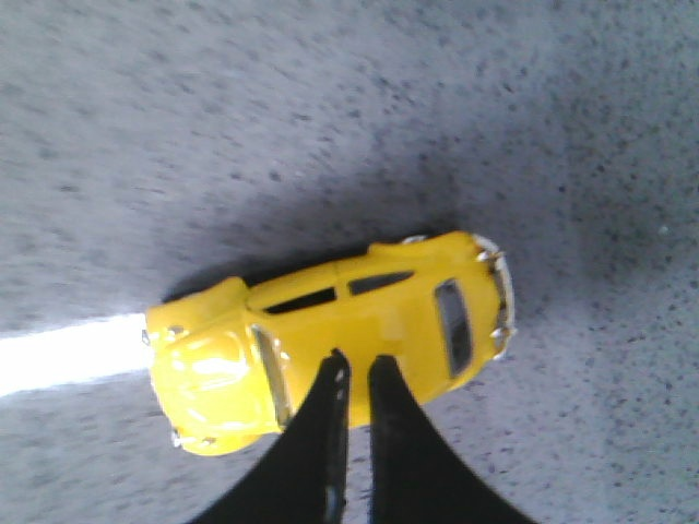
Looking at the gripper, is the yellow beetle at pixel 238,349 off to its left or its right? left
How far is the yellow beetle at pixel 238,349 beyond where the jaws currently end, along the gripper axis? 2.1cm
